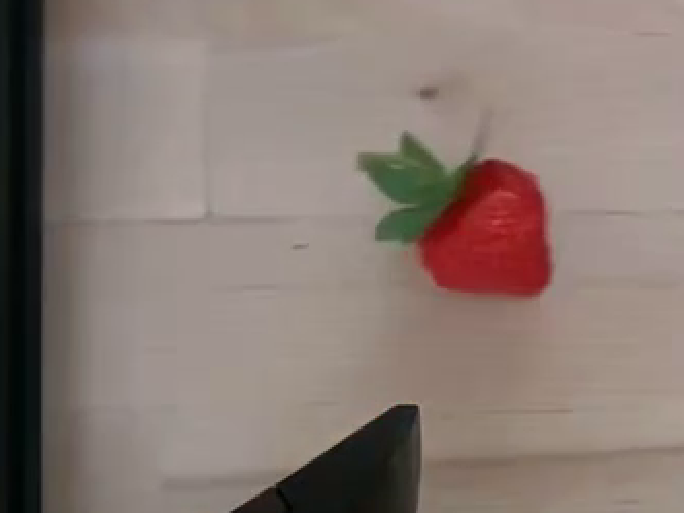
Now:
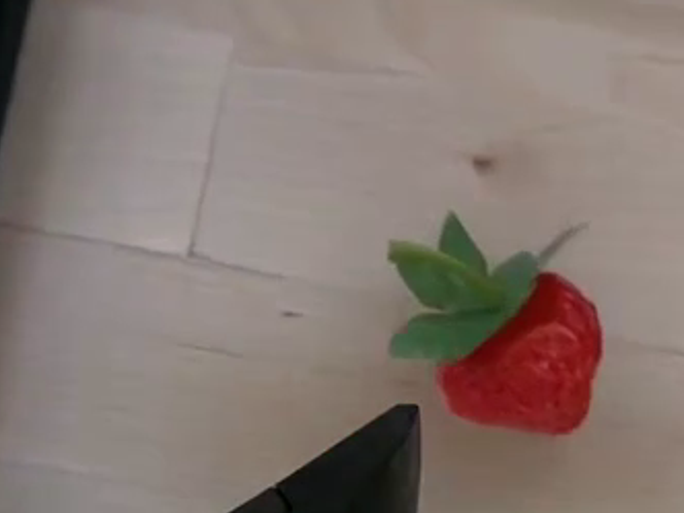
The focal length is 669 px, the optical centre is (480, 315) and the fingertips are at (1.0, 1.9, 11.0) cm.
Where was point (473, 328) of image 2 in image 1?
[437, 208]
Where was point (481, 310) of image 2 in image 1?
[443, 198]
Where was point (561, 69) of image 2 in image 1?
[473, 3]
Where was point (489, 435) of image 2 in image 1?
[469, 300]
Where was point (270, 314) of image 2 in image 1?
[283, 249]
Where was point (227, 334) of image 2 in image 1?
[253, 273]
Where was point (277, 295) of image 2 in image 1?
[286, 234]
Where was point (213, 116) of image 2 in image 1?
[202, 102]
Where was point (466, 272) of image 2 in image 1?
[426, 171]
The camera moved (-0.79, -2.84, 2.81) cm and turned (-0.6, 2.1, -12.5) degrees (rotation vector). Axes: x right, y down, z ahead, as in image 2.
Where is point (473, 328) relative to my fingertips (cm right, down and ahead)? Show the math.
Match in image 1: (437, 208)
Lens distortion: small
Without the rotation = (437, 208) rotated by (0.6, -2.1, 12.5) degrees = (437, 191)
Parallax in y = 191 - 328 = -137 px
Pixels from centre = 191 - 315 = -124 px
Depth = (focal length × move down - pixels from centre × move ahead) / parallax = (669 × (-2.84) - (-124) × 2.81) / (-137) = (-1899.96 - (-348.44)) / (-137) = -1551.52 / (-137) = 11.3 cm
Right of the camera = (x - centre x) × depth / focal length = (473 - 480) × 11.3 / 669 = -0.1 cm
Down from the camera = (y - centre y) × depth / focal length = (328 - 315) × 11.3 / 669 = 0.2 cm
Offset = (right, down, depth) - fingertips = (-0.1, 0.2, 11.3) - (1.0, 1.9, 11.0) = (-1.1, -1.7, 0.3) cm
Between the fingers? maybe
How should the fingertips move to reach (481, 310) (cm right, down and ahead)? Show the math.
Match in image 1: (443, 198)
Lens distortion: small
Without the rotation = (443, 198) rotated by (0.6, -2.1, 12.5) degrees = (446, 183)
Parallax in y = 183 - 310 = -127 px
Pixels from centre = 183 - 315 = -132 px
Depth = (focal length × move down - pixels from centre × move ahead) / parallax = (669 × (-2.84) - (-132) × 2.81) / (-127) = (-1899.96 - (-370.92)) / (-127) = -1529.04 / (-127) = 12.0 cm
Right of the camera = (x - centre x) × depth / focal length = (481 - 480) × 12.0 / 669 = 0.0 cm
Down from the camera = (y - centre y) × depth / focal length = (310 - 315) × 12.0 / 669 = -0.1 cm
Offset = (right, down, depth) - fingertips = (0.0, -0.1, 12.0) - (1.0, 1.9, 11.0) = (-1.0, -2.0, 1.0) cm
Between the fingers? no
